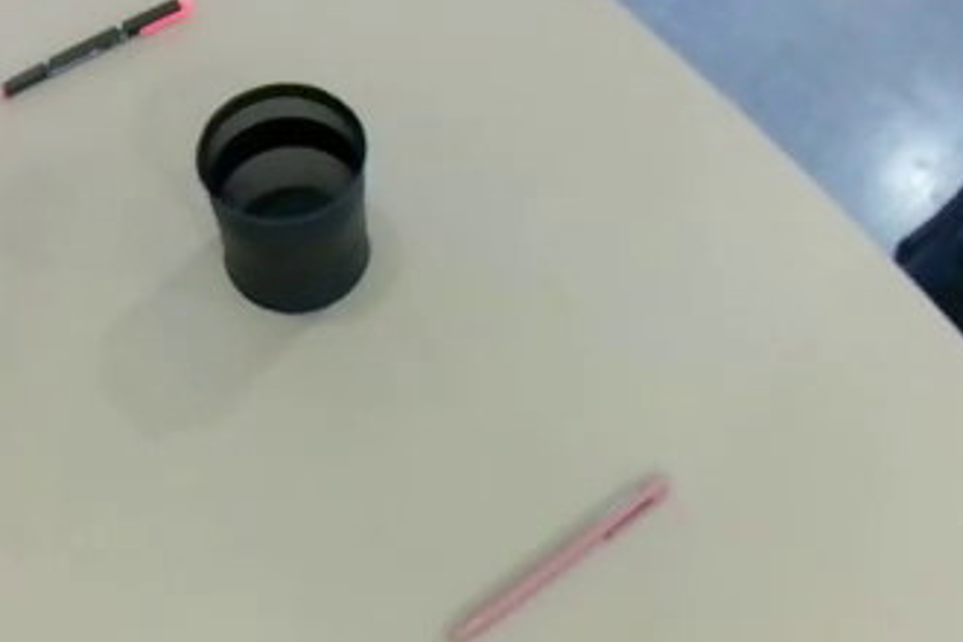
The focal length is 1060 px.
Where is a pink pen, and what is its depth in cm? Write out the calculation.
Location: (652, 488)
Edges: (451, 640), (666, 479)
Span in pixels = √((666 − 451)² + (640 − 479)²) = 269 px
Real span ≈ 13.9 cm
Distance = focal length × real span ÷ span in pixels = 1060 × 13.9 ÷ 269 = 54.8 cm
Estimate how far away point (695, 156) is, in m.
0.61
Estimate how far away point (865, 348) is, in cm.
56.1
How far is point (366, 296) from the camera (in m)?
0.58
